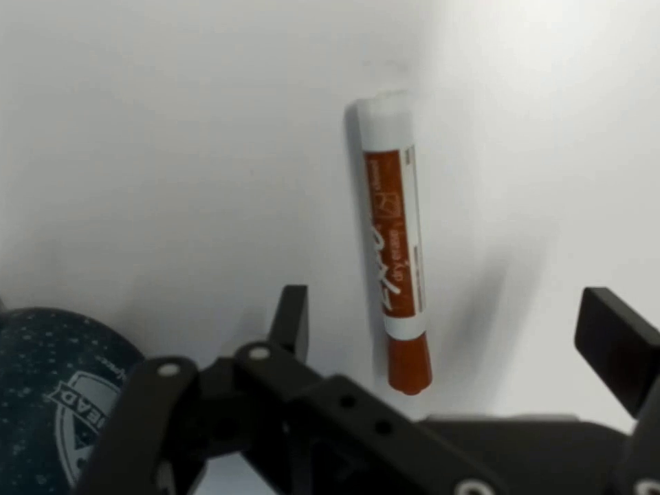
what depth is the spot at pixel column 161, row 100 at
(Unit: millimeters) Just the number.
183
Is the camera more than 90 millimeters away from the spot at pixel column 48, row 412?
yes
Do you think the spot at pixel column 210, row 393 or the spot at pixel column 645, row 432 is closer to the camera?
spot at pixel column 645, row 432
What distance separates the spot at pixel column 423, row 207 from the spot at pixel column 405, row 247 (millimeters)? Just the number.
18
